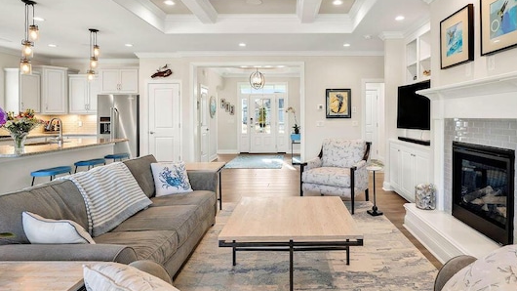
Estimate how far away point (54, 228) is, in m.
1.619
